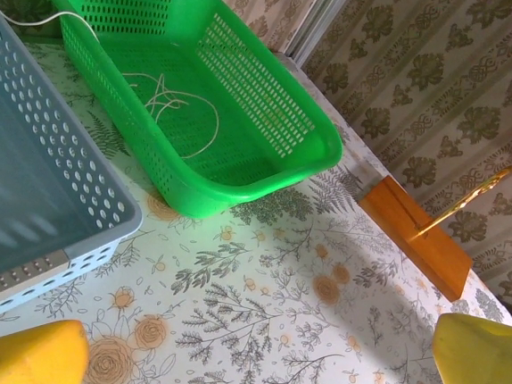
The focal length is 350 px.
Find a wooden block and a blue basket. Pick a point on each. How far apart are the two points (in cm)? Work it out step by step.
Wooden block: pixel (391, 207), depth ≈ 58.3 cm
Blue basket: pixel (50, 212), depth ≈ 31.5 cm
Gap across the image ≈ 41.8 cm
Depth gap = 58.3 - 31.5 = 26.8 cm
Total distance = √(gap across the image² + depth gap²) = √(41.8² + 26.8²) = 49.7 cm
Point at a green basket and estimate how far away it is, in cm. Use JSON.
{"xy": [276, 139], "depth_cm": 51.2}
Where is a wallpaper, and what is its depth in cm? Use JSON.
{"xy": [426, 72], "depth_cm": 66.0}
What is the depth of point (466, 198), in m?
0.53
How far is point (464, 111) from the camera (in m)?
0.63
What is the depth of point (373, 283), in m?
0.48
